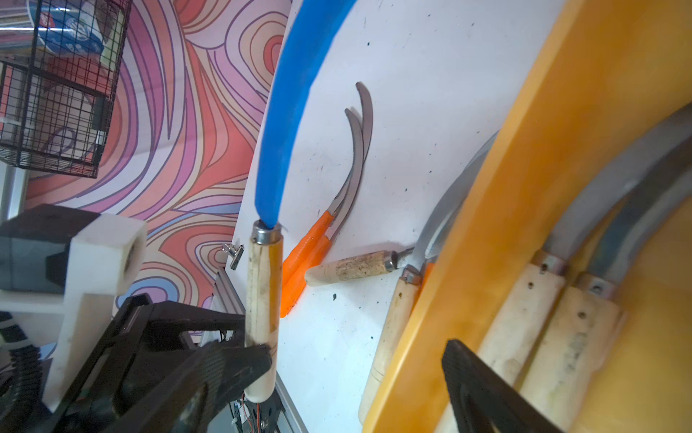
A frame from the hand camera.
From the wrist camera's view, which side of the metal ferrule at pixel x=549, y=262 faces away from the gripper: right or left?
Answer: Right
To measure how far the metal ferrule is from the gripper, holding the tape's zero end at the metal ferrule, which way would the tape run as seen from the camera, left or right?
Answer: Left
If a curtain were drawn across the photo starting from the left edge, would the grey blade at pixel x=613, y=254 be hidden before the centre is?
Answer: No
